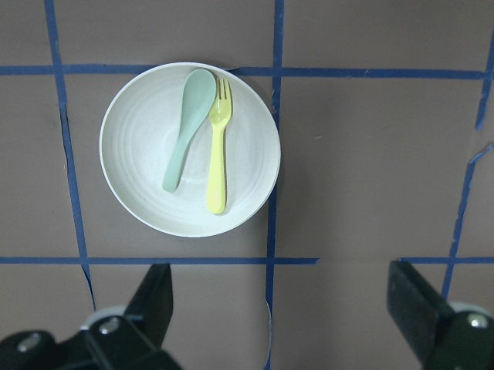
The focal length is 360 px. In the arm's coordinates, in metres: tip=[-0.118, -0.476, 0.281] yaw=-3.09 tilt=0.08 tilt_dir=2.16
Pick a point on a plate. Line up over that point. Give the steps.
Plate: at (141, 121)
Where the gripper would land: (258, 153)
Offset right in the image ≈ -0.132 m
Offset up in the image ≈ 0.041 m
Image right, in the arm's axes = (cos(yaw), sin(yaw)) = (cos(-3.09), sin(-3.09)) = (-0.999, -0.052)
Image up, in the arm's axes = (-sin(yaw), cos(yaw)) = (0.052, -0.999)
Move = offset right * image right + offset up * image up = -0.132 * (-0.999, -0.052) + 0.041 * (0.052, -0.999) = (0.134, -0.034) m
Target = tip + move = (-0.118, -0.476) + (0.134, -0.034) = (0.016, -0.510) m
Distance to move = sqrt(0.134^2 + (-0.034)^2) = 0.138 m
Already lined up (within 0.02 m)? 0.138 >= 0.02, so no
